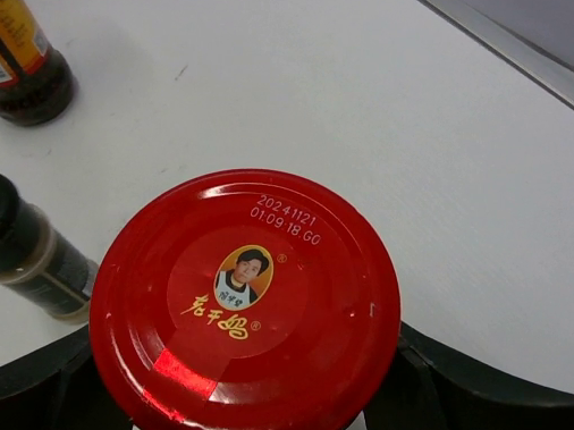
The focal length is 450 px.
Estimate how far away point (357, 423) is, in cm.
22.6
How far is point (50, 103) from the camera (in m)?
0.320
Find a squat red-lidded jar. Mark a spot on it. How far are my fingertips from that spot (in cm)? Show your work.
Where the fingertips would meet: at (248, 307), depth ≈ 14.9 cm
Squat red-lidded jar: at (245, 303), depth ≈ 8.8 cm
Ahead = object depth − fingertip depth = 8.8 − 14.9 = -6.1 cm
Right of the fingertips ≈ -0.1 cm
Down from the fingertips ≈ -0.9 cm
Distance = √(ahead² + right² + down²) = √((-6.1)² + (-0.1)² + (-0.9)²) = 6.2 cm
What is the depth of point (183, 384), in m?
0.082
